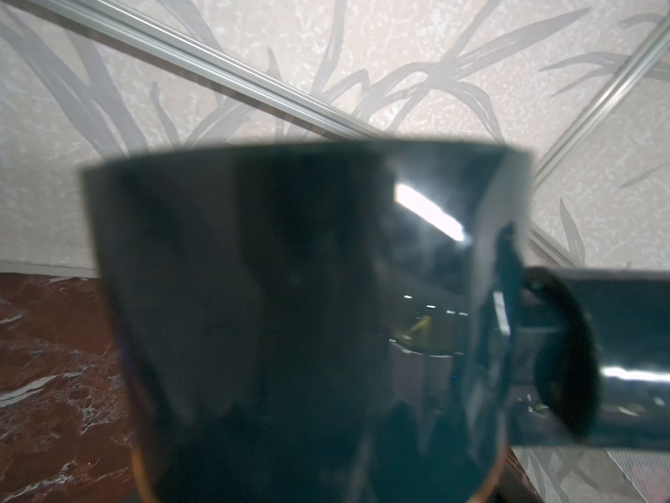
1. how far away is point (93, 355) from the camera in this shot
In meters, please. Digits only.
0.417
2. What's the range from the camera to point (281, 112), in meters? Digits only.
0.455
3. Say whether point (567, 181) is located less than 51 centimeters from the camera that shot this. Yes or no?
No.
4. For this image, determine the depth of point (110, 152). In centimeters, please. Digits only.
41.6
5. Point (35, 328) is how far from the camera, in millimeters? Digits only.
408
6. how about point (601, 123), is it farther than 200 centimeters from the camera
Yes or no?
No.
